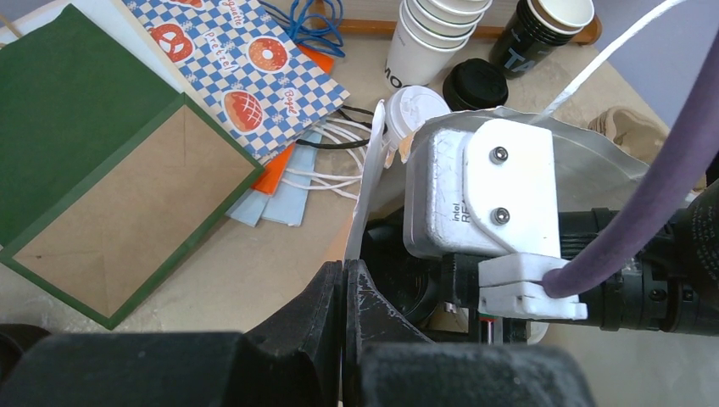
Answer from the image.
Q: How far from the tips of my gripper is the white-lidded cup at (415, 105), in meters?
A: It measures 0.342 m.
